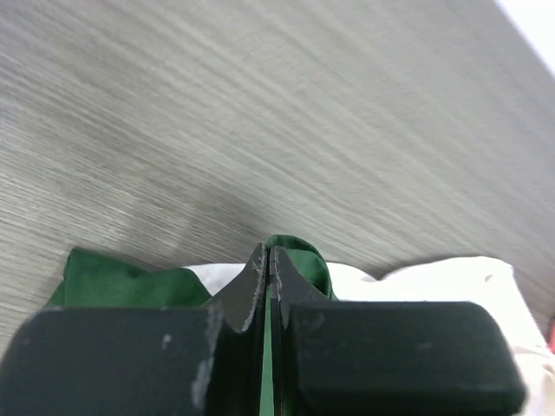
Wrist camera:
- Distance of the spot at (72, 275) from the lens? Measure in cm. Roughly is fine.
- Somewhere near 20 cm.
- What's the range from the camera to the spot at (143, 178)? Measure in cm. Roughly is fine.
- Depth: 22 cm.
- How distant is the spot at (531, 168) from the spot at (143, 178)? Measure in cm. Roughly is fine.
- Looks like 44 cm.
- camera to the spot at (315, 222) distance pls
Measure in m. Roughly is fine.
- It's 0.28 m away.
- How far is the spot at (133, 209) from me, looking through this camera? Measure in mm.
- About 224 mm from the camera.
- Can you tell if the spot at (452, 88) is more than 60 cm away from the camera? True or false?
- false
